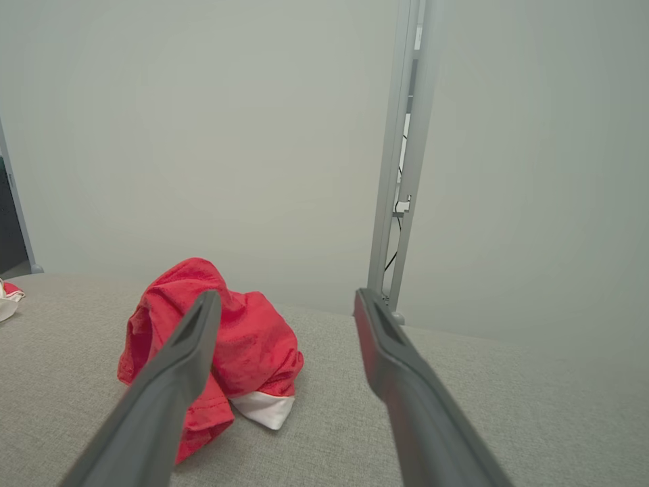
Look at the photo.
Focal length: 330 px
Estimate the camera's range to pixel (209, 252).
(A) 771 mm
(B) 330 mm
(C) 504 mm
-> (A) 771 mm
Is pixel (424, 222) nearer the camera than pixel (295, 442), or is it the reverse?
(A) pixel (295, 442)
(B) pixel (424, 222)
-> (A) pixel (295, 442)
Does pixel (437, 233) appear closer to the camera than pixel (148, 249) in this picture?
(A) No
(B) Yes
-> (B) Yes
